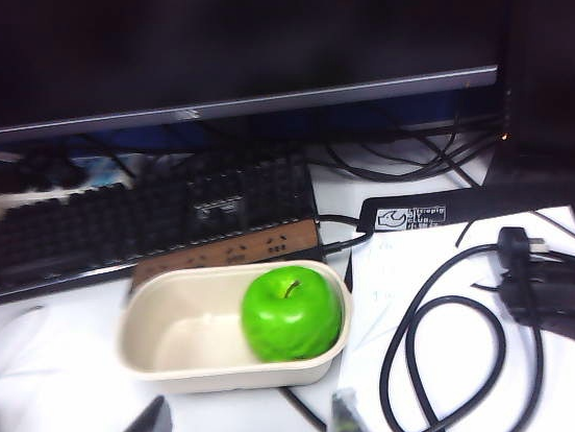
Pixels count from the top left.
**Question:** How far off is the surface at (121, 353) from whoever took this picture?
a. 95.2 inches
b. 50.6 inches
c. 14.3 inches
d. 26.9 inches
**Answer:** c

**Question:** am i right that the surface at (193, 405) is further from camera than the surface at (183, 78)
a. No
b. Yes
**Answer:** a

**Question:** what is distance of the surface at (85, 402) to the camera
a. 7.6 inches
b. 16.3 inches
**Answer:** b

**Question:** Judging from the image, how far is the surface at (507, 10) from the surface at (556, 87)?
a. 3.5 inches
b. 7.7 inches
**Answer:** a

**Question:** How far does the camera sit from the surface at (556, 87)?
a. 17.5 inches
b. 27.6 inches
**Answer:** a

